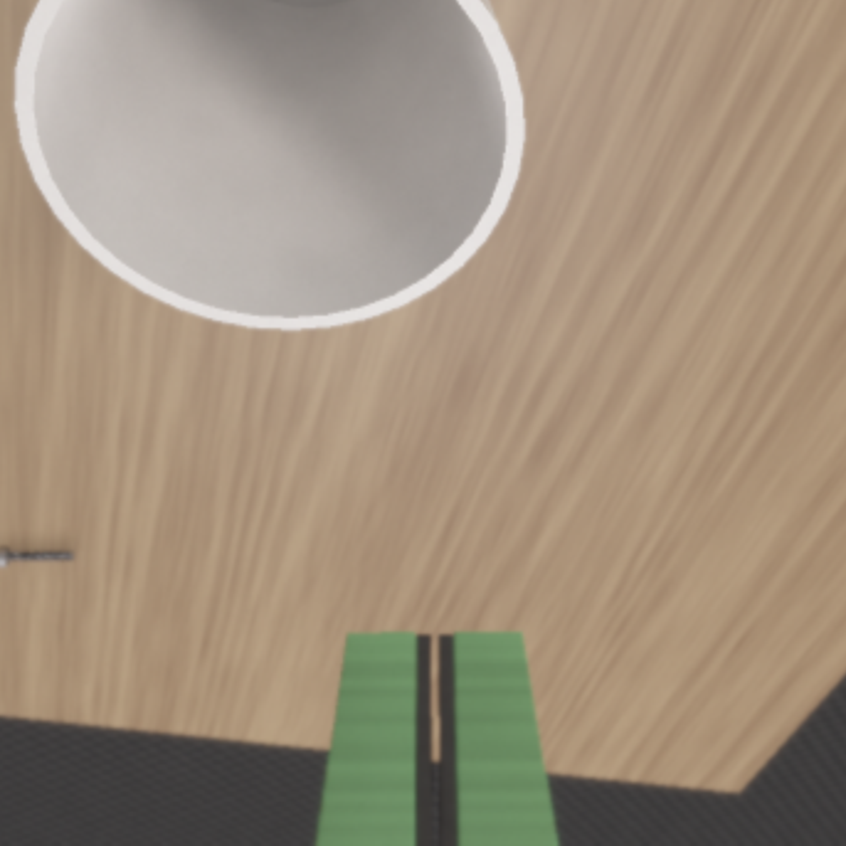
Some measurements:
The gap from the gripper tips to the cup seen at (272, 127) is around 18 centimetres.
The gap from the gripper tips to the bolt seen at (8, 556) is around 37 centimetres.
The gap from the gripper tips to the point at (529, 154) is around 24 centimetres.
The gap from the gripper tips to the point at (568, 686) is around 43 centimetres.
